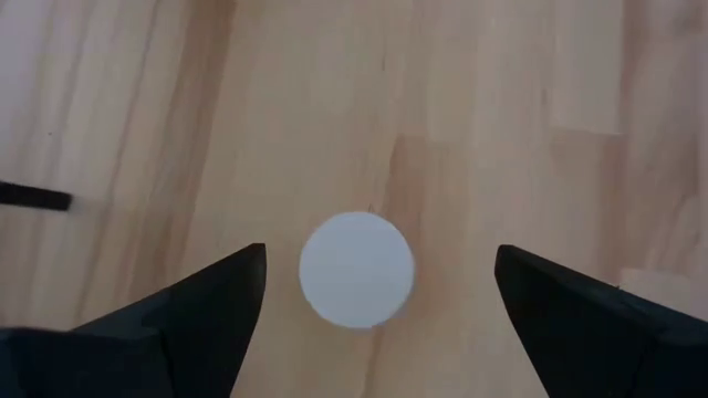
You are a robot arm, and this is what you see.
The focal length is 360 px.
Prompt: I need to center on the white cap. Shift left or right?
Response: left

Prompt: How far forward is the white cap, measured from the fingertips along where the gripper points?
Response: 0.025 metres

Prompt: Homework: in the wrist camera image, how far above or below the gripper axis is the white cap?
Response: down by 0.016 metres

